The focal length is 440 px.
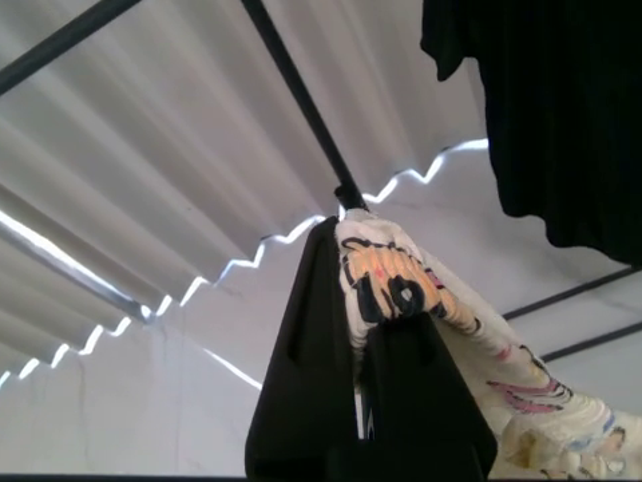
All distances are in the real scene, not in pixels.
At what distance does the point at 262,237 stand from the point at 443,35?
107.7 centimetres

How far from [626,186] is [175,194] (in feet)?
3.934

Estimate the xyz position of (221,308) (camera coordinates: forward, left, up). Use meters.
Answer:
(1.663, 0.387, -0.262)

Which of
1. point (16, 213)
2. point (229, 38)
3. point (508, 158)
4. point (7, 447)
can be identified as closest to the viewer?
point (508, 158)

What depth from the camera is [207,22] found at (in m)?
1.050

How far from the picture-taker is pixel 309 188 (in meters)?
1.506

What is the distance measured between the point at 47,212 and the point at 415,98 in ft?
4.005

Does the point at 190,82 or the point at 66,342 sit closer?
the point at 190,82

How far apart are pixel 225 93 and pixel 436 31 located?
2.191 ft

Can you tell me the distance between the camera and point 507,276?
128.0 centimetres

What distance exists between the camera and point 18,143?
116.1cm

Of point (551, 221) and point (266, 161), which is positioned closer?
point (551, 221)

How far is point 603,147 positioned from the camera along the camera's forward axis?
2.170 ft

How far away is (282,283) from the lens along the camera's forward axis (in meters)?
1.609

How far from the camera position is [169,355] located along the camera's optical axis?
5.356 ft

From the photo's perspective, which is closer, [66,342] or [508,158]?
[508,158]

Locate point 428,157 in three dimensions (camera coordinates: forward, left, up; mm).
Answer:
(1510, -369, 287)

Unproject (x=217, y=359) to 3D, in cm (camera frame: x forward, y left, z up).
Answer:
(153.5, 37.2, -42.5)

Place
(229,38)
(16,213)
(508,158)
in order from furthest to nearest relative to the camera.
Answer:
(16,213)
(229,38)
(508,158)

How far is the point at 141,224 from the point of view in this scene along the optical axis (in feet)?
4.821

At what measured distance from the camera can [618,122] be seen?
61.6 centimetres

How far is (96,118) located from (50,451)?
1.303 m

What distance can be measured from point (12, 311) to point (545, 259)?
1.913 meters
